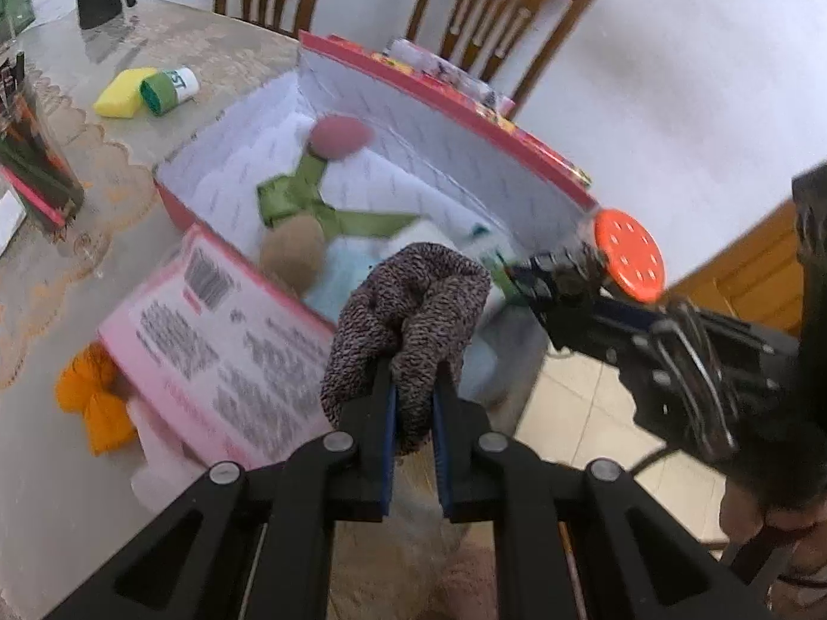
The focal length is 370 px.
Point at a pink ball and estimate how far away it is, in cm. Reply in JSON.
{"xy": [335, 137], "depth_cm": 28.2}
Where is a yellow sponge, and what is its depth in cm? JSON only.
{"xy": [120, 99], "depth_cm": 25.6}
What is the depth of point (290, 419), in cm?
15.4
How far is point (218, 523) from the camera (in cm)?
4.9
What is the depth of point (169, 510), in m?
0.050
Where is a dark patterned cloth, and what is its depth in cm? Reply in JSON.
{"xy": [415, 312], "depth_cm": 12.3}
